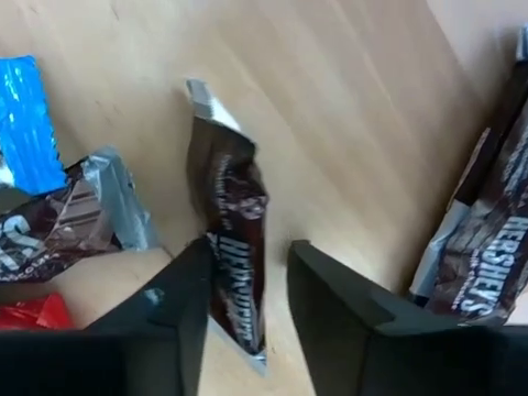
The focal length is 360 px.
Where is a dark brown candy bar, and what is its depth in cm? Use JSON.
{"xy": [227, 188], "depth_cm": 8.4}
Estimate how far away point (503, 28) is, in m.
0.09
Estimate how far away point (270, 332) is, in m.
0.12
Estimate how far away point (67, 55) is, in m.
0.09
